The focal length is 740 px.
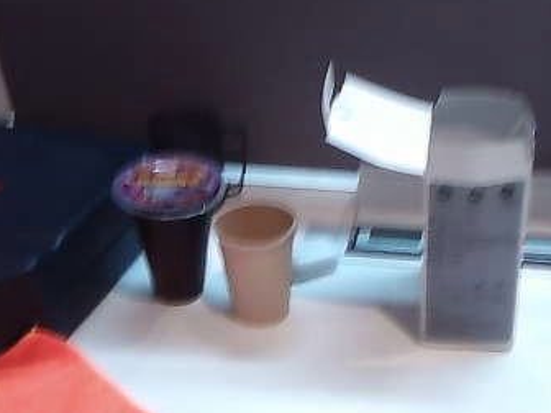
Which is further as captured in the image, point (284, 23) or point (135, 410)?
point (284, 23)

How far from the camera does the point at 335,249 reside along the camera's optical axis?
74.4 centimetres

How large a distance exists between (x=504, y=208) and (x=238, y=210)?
23.5 centimetres

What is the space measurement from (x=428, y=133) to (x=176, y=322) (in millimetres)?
284

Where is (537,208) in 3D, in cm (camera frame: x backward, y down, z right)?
(-80.2, 0.2, 28.8)

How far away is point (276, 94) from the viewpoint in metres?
0.837

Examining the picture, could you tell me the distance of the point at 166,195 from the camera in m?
0.655

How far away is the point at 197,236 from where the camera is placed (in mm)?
664

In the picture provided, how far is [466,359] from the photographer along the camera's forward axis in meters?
0.612

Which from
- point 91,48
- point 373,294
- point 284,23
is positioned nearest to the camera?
point 373,294

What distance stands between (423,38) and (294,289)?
0.288m

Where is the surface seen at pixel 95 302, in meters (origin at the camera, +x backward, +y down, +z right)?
(-0.713, 0.091, -0.168)

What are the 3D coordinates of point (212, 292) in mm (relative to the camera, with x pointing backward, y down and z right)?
(-721, 83, -61)

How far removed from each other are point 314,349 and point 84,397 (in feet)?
0.624

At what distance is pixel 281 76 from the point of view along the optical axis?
825mm

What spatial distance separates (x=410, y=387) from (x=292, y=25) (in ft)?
1.317

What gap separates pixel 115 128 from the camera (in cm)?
90.6

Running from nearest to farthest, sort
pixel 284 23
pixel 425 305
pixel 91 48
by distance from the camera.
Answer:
pixel 425 305, pixel 284 23, pixel 91 48

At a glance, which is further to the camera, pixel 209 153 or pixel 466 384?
pixel 209 153

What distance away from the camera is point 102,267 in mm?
717

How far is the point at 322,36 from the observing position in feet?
2.597

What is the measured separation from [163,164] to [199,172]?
0.112 ft

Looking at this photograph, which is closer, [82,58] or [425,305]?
[425,305]
